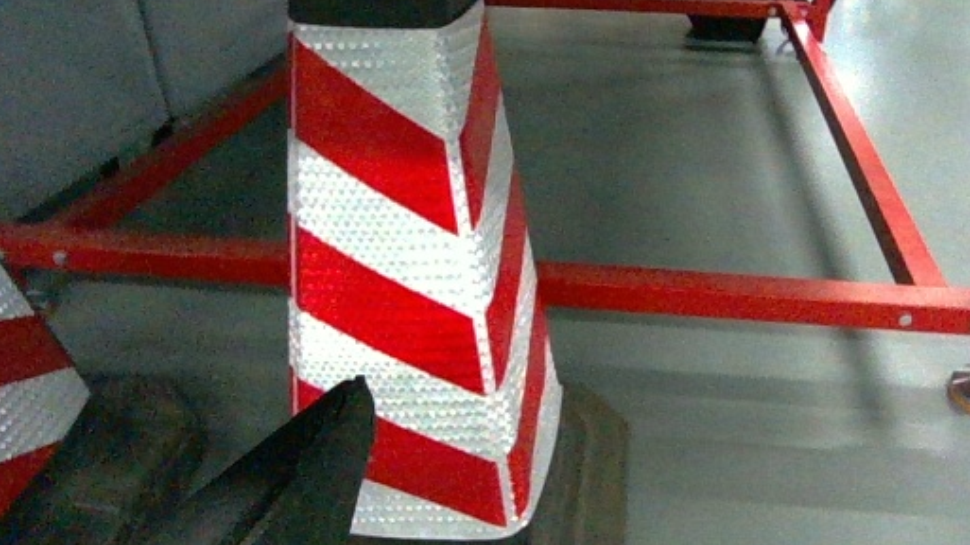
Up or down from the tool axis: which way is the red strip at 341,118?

Down

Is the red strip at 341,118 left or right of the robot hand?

Left

